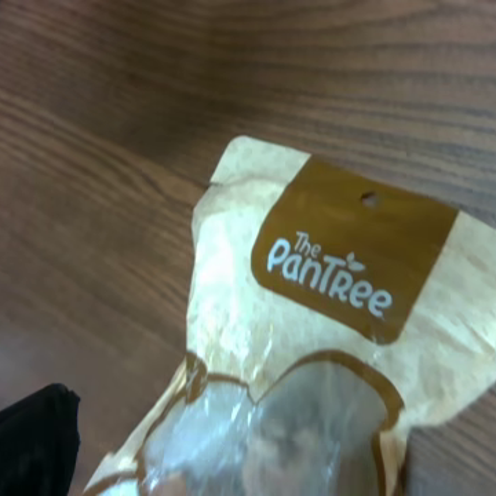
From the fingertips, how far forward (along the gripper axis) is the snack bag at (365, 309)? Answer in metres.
0.069
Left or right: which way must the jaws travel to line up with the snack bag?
right
